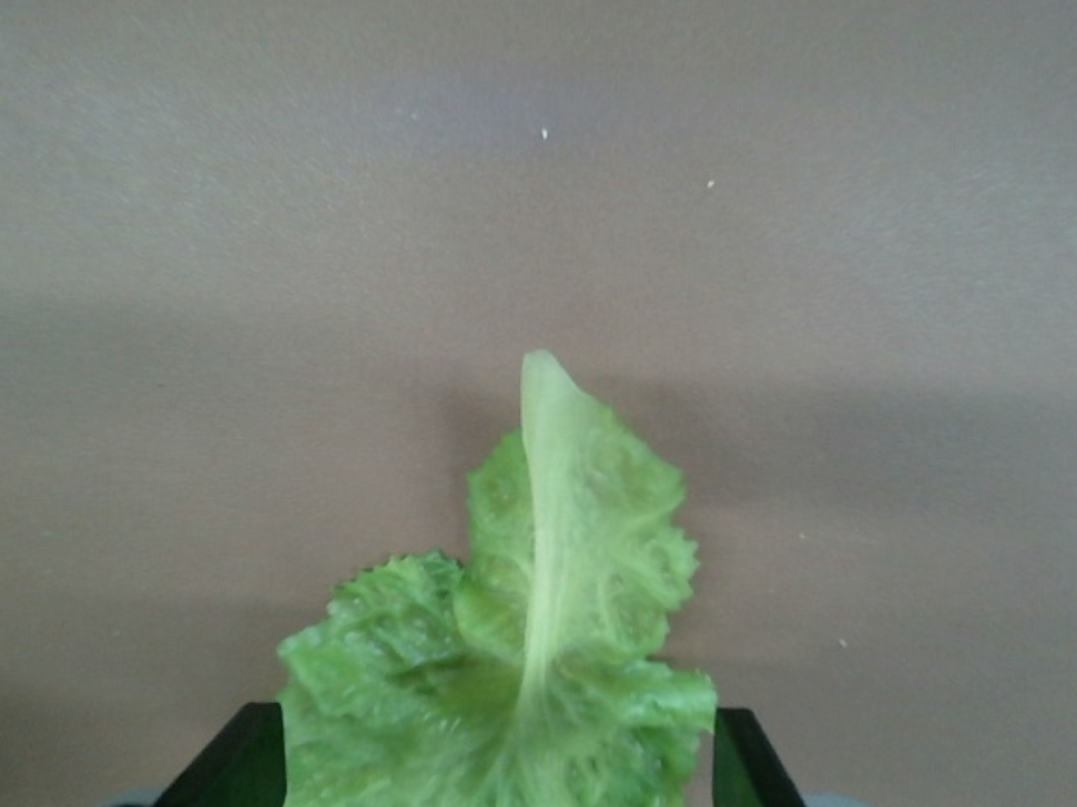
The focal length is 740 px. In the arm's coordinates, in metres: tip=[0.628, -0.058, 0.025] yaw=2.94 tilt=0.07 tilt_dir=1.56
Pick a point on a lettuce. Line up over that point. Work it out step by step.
Lettuce: pixel (487, 731)
Spot straight below the gripper: (507, 694)
Offset right in the picture ~ -0.005 m
Offset up in the picture ~ -0.011 m
Picture right, in the arm's axes = (cos(yaw), sin(yaw)) = (cos(2.94), sin(2.94)) = (-0.980, 0.200)
Picture up, in the arm's axes = (-sin(yaw), cos(yaw)) = (-0.200, -0.980)
Move = offset right * picture right + offset up * picture up = -0.005 * (-0.980, 0.200) + (-0.011) * (-0.200, -0.980) = (0.007, 0.010) m
New position = tip + move = (0.628, -0.058) + (0.007, 0.010) = (0.635, -0.048) m
Length of the move = sqrt(0.007**2 + 0.010**2) = 0.012 m
Lined up before the move (within 0.02 m)? 0.012 < 0.02, so yes
